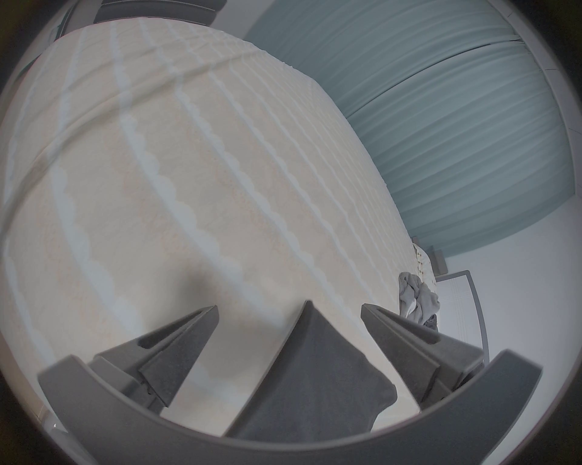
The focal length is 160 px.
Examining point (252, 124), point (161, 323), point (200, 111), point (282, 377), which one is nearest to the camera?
point (161, 323)

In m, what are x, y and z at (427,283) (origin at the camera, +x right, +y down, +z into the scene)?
(0.892, 0.331, 0.790)

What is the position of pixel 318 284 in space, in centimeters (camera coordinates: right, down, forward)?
(3.5, 6.4, 18.7)

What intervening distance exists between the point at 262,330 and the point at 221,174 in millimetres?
152

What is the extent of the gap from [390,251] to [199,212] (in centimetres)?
55.1

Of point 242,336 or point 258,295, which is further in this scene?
point 258,295

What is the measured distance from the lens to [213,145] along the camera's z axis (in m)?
0.146

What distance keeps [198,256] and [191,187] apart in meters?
0.061

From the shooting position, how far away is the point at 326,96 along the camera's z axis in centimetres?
79.6

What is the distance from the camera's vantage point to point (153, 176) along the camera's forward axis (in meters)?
0.099

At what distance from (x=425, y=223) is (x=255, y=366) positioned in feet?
5.645

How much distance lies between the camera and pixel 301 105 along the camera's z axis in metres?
0.367

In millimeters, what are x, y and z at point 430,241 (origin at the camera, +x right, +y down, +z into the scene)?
(1480, 93, 1314)

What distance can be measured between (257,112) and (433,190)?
1539mm

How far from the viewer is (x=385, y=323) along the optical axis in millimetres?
63

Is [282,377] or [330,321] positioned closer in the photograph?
[282,377]

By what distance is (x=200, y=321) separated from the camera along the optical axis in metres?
0.070

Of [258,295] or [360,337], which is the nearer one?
[258,295]

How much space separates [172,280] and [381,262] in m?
0.427

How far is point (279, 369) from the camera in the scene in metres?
0.107

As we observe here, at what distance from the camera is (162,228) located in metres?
0.095

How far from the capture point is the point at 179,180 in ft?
0.375

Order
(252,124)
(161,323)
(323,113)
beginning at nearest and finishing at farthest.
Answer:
(161,323) → (252,124) → (323,113)
